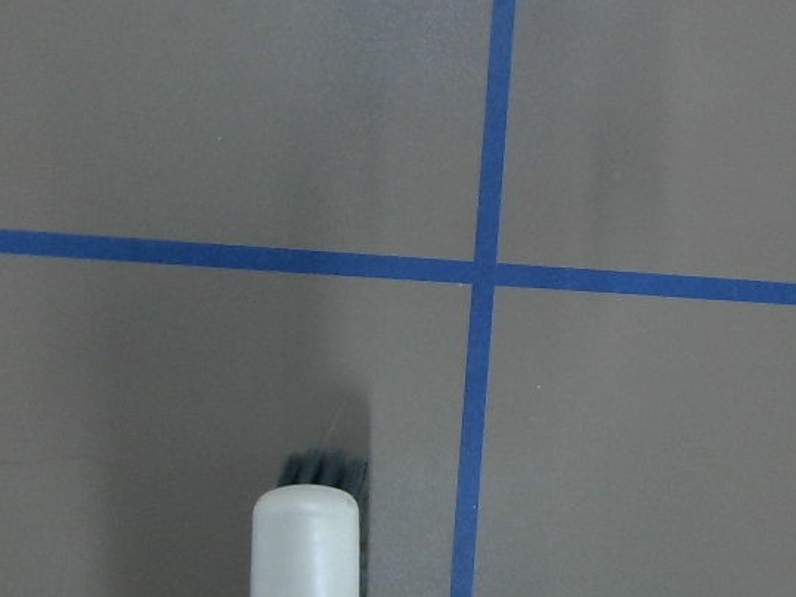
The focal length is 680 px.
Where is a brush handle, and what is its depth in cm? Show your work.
Location: (304, 526)
Opposite edges: (251, 565), (358, 565)
Apparent size = 358 - 251 = 107 px
Actual size: about 3.7 cm
Distance = focal length * actual size / apparent size = 680 * 3.7 / 107 = 23.5 cm
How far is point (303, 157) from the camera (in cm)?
29.1
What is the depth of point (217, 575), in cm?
29.2
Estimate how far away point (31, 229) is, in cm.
28.3
